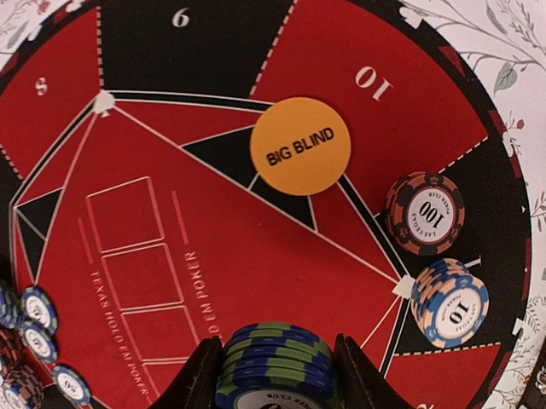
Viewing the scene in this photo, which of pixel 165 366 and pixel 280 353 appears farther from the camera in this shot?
pixel 165 366

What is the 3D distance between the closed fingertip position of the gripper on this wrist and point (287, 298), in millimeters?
55

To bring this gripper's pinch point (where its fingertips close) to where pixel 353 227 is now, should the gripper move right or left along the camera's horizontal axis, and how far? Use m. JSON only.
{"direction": "right", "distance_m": 0.039}

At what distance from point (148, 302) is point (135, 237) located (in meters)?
0.039

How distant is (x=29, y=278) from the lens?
6.16 inches

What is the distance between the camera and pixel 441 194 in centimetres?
12.4

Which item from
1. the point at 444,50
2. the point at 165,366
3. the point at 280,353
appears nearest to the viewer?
the point at 280,353

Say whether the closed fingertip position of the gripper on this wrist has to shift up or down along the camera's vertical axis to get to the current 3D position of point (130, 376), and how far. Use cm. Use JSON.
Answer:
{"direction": "down", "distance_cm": 6.6}

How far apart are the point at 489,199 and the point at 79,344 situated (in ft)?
0.934

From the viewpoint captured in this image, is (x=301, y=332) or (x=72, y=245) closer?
(x=301, y=332)

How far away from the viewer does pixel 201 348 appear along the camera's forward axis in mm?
82

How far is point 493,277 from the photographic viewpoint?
142 mm

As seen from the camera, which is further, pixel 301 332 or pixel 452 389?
pixel 452 389

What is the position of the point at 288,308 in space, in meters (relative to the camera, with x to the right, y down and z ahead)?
(0.008, 0.056, 0.148)

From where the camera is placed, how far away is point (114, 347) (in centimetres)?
15.6

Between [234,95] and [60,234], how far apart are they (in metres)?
0.140

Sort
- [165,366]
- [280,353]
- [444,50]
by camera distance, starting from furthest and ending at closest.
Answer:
[165,366], [444,50], [280,353]

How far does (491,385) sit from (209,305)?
8.61 inches

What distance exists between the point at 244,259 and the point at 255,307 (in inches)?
1.08

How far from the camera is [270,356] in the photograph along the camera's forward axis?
7.5 cm

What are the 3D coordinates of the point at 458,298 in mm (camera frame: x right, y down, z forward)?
(89, 47, 117)

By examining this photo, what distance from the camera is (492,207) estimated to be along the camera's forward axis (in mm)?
140

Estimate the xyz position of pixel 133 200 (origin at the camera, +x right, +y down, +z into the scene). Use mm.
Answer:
(-78, -1, 148)

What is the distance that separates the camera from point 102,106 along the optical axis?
0.476 ft

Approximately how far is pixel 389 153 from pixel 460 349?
13.6 cm

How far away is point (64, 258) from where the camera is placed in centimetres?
15.3

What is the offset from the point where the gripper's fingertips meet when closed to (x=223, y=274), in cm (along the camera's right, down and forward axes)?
(-2.8, -1.4, 5.5)
